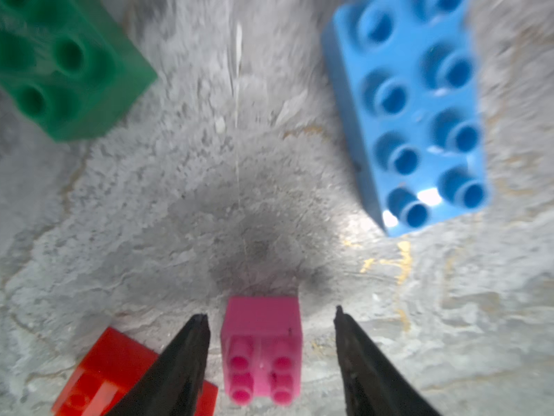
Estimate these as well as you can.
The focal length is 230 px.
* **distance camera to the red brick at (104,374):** 3.9 inches
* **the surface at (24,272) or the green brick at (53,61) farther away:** the surface at (24,272)
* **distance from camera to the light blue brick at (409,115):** 2.5 inches
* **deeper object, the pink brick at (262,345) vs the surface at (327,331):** the surface at (327,331)
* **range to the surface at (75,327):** 4.4 inches
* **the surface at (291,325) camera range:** 3.6 inches
